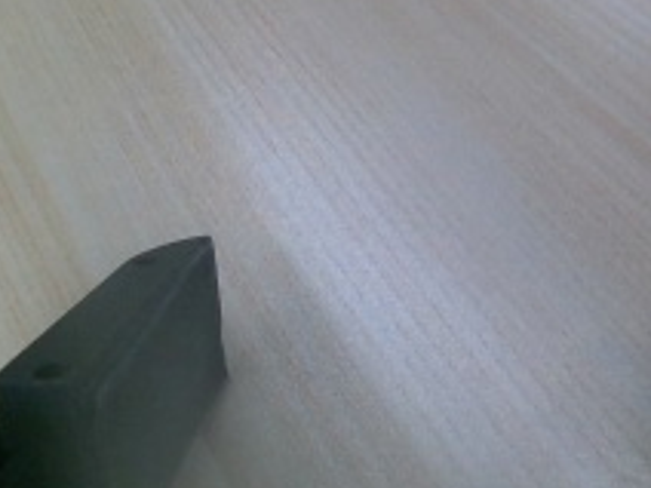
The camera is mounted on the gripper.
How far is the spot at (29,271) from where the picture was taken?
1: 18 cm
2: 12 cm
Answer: 2
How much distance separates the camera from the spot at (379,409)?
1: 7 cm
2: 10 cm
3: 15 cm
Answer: 2
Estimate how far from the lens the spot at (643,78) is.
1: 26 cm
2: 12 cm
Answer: 2
